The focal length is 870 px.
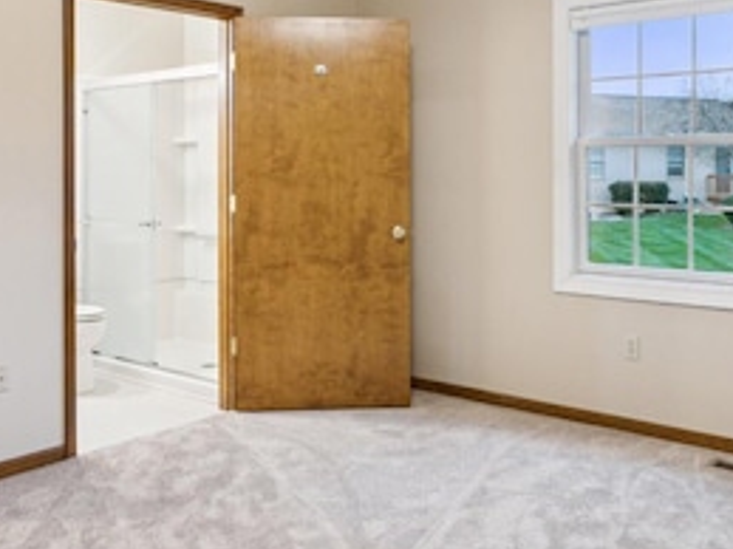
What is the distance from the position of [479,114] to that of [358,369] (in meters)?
1.50

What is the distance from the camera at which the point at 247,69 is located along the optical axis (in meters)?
4.40

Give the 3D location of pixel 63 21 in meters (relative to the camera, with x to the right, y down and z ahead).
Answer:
(-1.31, -1.09, 3.61)

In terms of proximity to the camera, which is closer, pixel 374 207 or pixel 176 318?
pixel 374 207

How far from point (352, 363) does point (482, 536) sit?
1.69m

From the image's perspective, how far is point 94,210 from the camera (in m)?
5.69

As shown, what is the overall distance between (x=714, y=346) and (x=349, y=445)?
168cm

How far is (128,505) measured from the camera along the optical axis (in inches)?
130

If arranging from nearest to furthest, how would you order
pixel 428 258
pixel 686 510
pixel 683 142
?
pixel 686 510 < pixel 683 142 < pixel 428 258

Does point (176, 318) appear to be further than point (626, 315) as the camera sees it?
Yes

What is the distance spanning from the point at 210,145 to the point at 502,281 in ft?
7.03

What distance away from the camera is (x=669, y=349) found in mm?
4095

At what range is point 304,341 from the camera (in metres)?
4.59

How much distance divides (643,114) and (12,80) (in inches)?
113

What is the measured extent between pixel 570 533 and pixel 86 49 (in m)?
4.44

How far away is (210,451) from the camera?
12.8 ft

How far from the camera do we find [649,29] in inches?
160

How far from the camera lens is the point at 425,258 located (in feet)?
16.3

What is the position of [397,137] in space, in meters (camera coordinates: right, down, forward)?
(0.16, -0.74, 4.57)

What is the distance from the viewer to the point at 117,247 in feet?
18.3

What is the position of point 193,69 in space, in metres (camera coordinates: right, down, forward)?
(-1.04, -1.24, 5.07)

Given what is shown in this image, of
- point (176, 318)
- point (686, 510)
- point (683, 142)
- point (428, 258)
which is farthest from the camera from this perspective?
point (176, 318)

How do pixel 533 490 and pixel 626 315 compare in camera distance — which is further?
pixel 626 315
